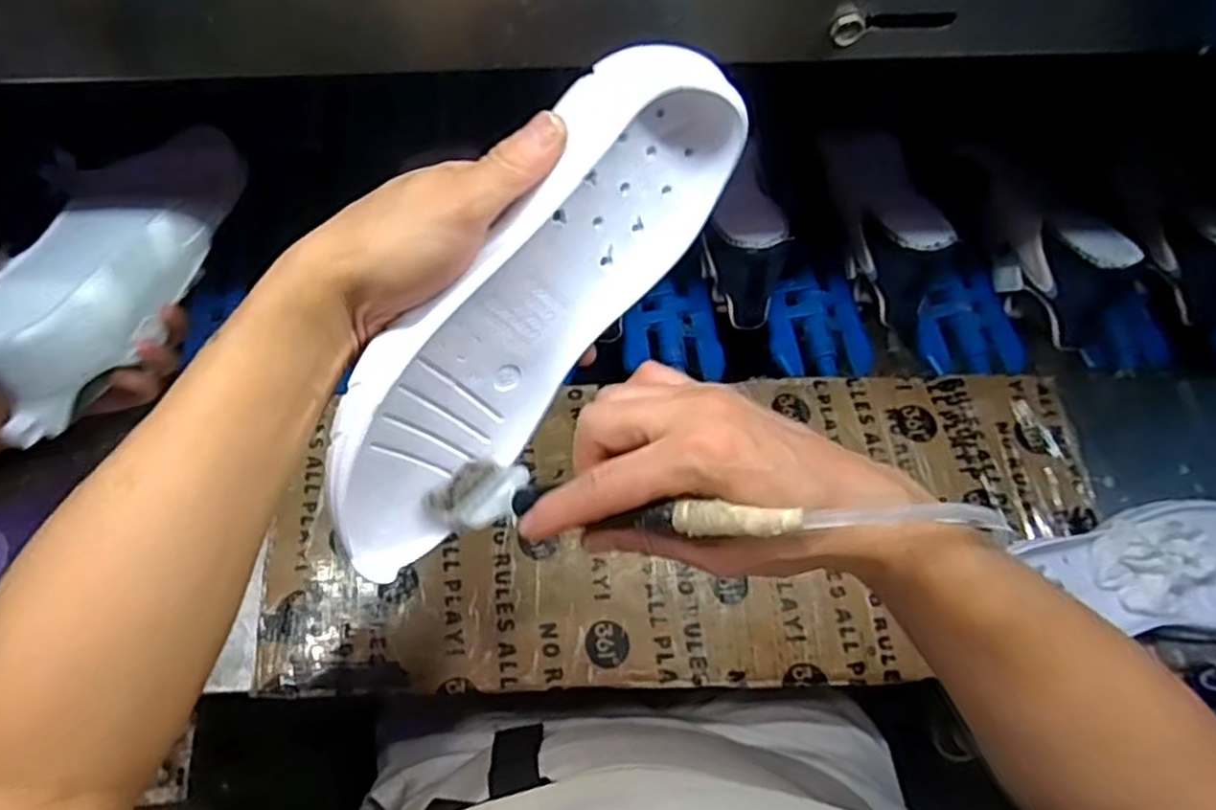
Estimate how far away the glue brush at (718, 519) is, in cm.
31.7
